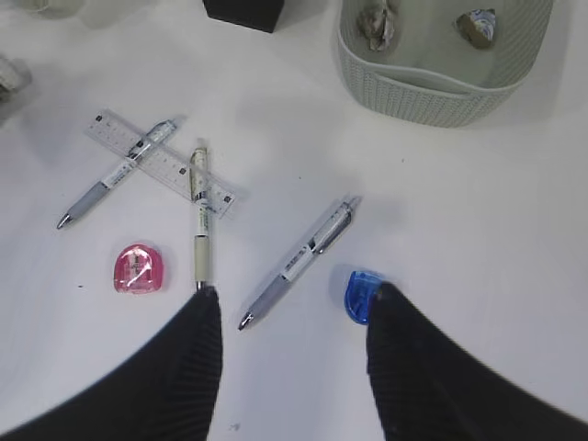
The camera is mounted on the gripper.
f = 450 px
Input: How far are the tips of the gripper jaws from the pen at pixel 340,220? (Unit: mm) Use a full sentence.
Output: The straight-line distance between the gripper tips and the pen at pixel 340,220 is 270 mm.
